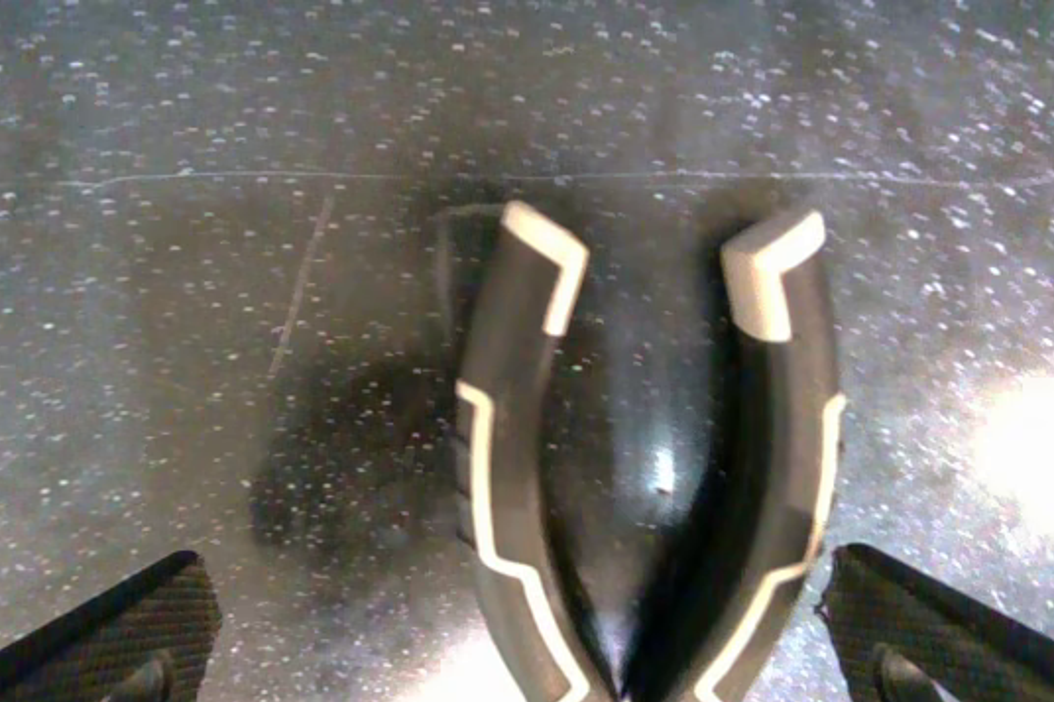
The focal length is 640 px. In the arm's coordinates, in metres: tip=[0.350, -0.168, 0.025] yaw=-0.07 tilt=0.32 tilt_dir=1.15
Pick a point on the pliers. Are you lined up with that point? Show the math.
Pliers: pixel (502, 472)
Spot straight below the gripper: (507, 591)
Offset right in the image ≈ 0.000 m
Offset up in the image ≈ 0.020 m
Image right, in the arm's axes = (cos(yaw), sin(yaw)) = (cos(-0.07), sin(-0.07)) = (0.998, -0.070)
Image up, in the arm's axes = (-sin(yaw), cos(yaw)) = (0.070, 0.998)
Move = offset right * image right + offset up * image up = 0.000 * (0.998, -0.070) + 0.020 * (0.070, 0.998) = (0.001, 0.020) m
Goal = tip + move = (0.350, -0.168) + (0.001, 0.020) = (0.351, -0.148) m
Distance to move = sqrt(0.001^2 + 0.020^2) = 0.02002 m
Lined up (within 0.02 m)? 0.02002 >= 0.02, so no
